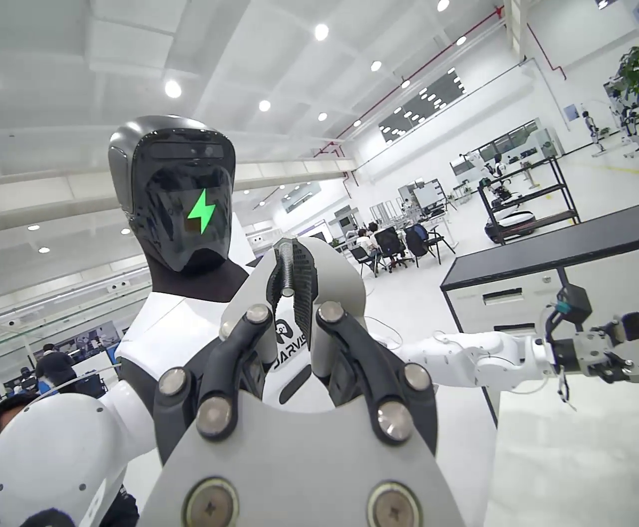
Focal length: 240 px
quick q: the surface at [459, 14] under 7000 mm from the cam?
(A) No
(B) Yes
B

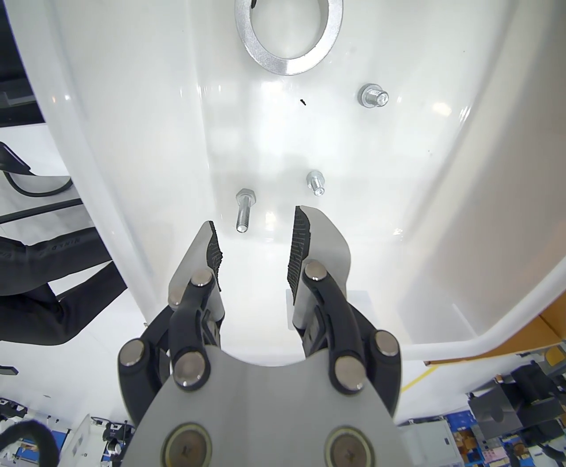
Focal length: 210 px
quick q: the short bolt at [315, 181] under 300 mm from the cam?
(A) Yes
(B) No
A

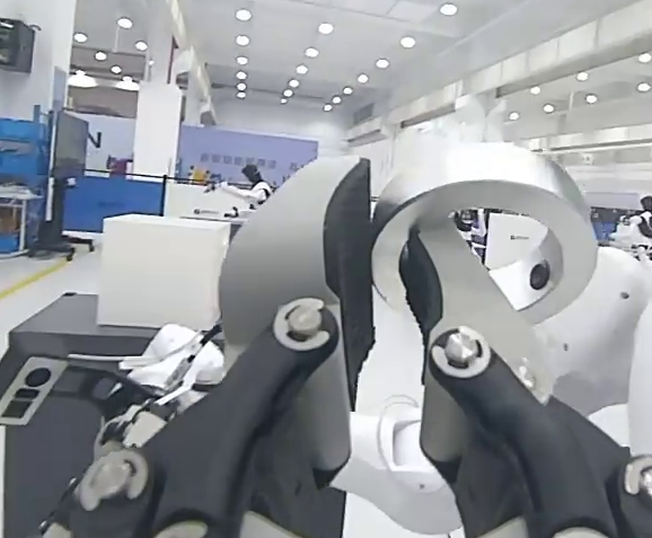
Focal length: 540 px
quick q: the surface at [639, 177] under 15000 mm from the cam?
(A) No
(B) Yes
B

